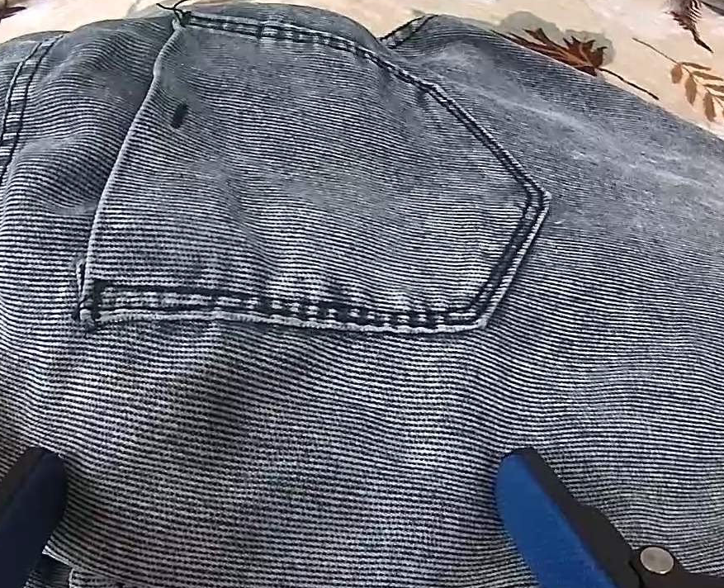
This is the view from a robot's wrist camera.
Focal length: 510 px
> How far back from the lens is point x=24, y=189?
11.3 cm
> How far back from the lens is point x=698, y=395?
13.0 cm
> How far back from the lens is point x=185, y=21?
15.2 cm
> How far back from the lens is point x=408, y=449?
11.0 cm
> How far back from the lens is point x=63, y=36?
13.9 cm
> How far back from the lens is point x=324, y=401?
11.2 cm
